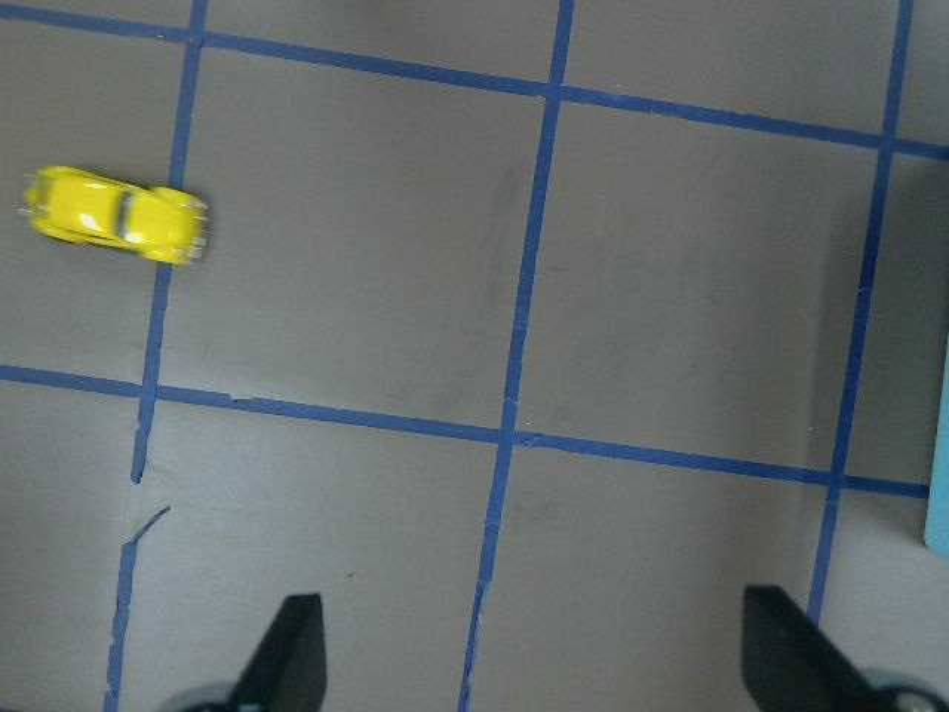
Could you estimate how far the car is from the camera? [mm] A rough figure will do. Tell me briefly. Close to 439 mm.
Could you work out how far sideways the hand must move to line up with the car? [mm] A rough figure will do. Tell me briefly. 270 mm to the left, approximately.
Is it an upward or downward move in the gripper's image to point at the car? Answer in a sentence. Move the hand up.
